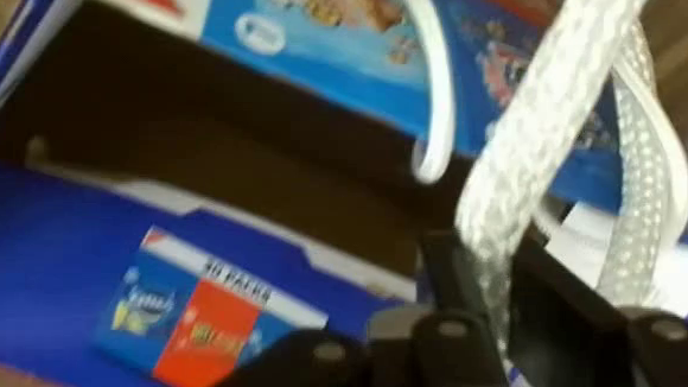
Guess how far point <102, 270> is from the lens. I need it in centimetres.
roughly 32.5 centimetres

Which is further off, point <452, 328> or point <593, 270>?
point <593, 270>

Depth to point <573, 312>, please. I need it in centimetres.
roughly 13.9 centimetres

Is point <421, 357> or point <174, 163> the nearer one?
point <421, 357>

